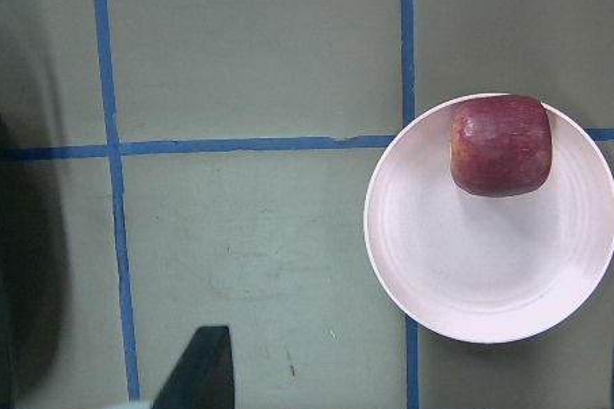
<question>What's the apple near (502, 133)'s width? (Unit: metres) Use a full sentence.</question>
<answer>Measured across, the apple near (502, 133) comes to 0.069 m.</answer>
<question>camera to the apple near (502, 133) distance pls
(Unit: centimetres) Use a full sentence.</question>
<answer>From the lens, the apple near (502, 133) is about 43.4 cm away.</answer>
